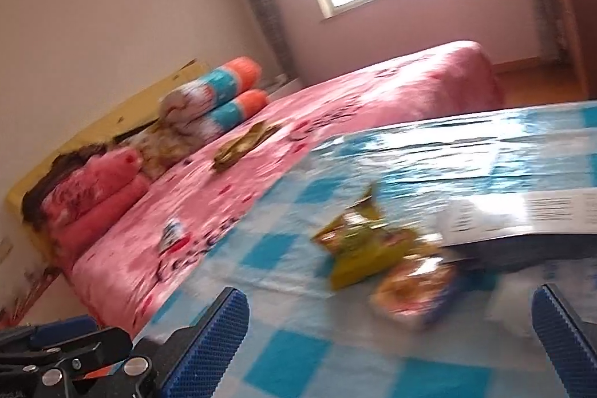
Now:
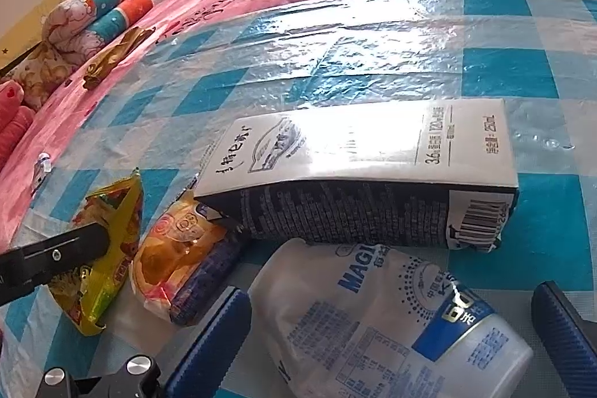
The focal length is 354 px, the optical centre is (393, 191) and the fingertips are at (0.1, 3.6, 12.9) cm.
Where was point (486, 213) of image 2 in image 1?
out of view
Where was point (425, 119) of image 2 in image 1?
[582, 201]
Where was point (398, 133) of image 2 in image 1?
[567, 208]
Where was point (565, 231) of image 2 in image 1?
out of view
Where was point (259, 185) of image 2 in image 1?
[495, 239]
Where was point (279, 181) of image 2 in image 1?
[508, 236]
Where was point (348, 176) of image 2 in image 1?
[547, 232]
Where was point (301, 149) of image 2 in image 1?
[514, 218]
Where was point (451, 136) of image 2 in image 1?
out of view
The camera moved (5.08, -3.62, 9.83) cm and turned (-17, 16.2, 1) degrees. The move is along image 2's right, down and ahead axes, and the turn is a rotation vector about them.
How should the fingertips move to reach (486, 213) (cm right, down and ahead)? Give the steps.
In image 1: out of view, so can't triangulate
Estimated depth ≈ 11.3 cm
Right of the camera = (x − centre x) × depth ÷ focal length = (486 − 393) × 11.3 ÷ 354 = 3.0 cm
Down from the camera = (y − centre y) × depth ÷ focal length = (213 − 191) × 11.3 ÷ 354 = 0.7 cm
From the fingertips = (right, down, depth) − fingertips = (3.0, 0.7, 11.3) − (0.1, 3.6, 12.9) = (2.9, -2.9, -1.6) cm
Would the fingertips close on that exact spot? no
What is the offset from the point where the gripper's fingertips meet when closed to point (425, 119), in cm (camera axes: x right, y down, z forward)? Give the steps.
In image 1: (582, 201)
Lens distortion: too large to triangulate
Estimated depth ≈ 13.5 cm
Right of the camera = (x − centre x) × depth ÷ focal length = (425 − 393) × 13.5 ÷ 354 = 1.2 cm
Down from the camera = (y − centre y) × depth ÷ focal length = (119 − 191) × 13.5 ÷ 354 = -2.7 cm
From the fingertips = (right, down, depth) − fingertips = (1.2, -2.7, 13.5) − (0.1, 3.6, 12.9) = (1.1, -6.3, 0.6) cm
Would the fingertips close on that exact spot? no
